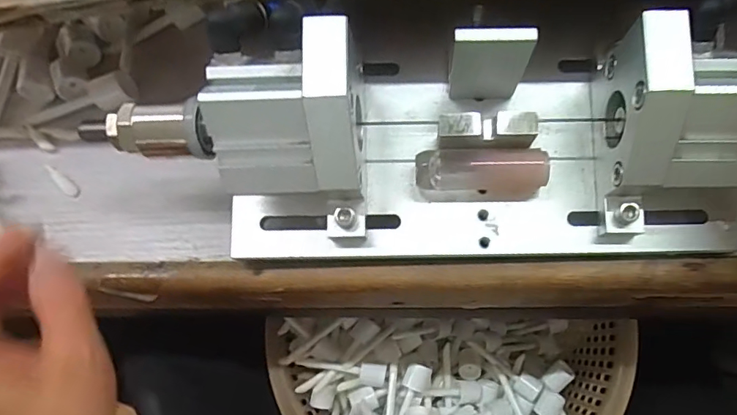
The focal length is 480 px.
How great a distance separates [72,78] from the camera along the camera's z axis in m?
0.343

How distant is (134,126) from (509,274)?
0.666 ft

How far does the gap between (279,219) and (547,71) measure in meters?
0.176

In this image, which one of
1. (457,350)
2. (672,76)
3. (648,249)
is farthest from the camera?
(457,350)

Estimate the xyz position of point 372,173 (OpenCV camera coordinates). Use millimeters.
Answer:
(3, -19, 275)

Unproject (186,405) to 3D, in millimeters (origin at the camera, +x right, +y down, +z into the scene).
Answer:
(-140, 154, 383)

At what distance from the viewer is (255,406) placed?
394 millimetres

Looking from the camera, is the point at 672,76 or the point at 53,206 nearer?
the point at 672,76

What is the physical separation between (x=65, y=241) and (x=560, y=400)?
0.388m

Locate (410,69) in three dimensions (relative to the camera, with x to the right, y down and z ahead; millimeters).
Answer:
(25, -80, 285)

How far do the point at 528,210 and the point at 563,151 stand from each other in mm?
40

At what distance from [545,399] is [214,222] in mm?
310

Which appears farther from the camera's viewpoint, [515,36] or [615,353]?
[615,353]

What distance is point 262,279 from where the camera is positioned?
0.281 meters

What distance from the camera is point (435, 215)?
266 millimetres

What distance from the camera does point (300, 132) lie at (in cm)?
22.4

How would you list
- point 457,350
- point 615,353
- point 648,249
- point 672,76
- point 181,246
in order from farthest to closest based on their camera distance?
point 457,350, point 615,353, point 181,246, point 648,249, point 672,76

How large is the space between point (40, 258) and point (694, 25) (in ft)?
0.995

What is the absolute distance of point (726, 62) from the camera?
0.671ft

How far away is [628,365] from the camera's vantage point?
379 millimetres

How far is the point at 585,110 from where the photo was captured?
0.266 meters

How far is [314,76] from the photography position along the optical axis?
214 mm

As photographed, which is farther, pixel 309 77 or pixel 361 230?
pixel 361 230
